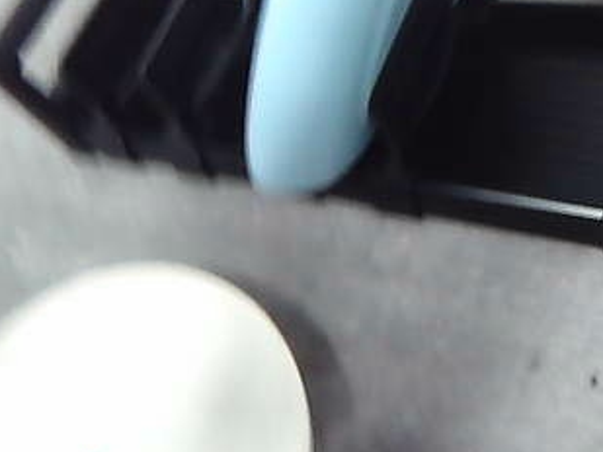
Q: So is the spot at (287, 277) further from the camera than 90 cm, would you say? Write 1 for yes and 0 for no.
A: 0
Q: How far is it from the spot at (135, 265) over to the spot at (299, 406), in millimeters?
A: 146 mm.
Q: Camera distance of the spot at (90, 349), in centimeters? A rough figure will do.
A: 43 cm.
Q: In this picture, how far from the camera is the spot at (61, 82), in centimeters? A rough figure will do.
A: 45 cm.
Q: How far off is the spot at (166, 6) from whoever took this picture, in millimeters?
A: 491 mm.
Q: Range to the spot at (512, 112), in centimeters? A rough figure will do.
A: 40 cm.
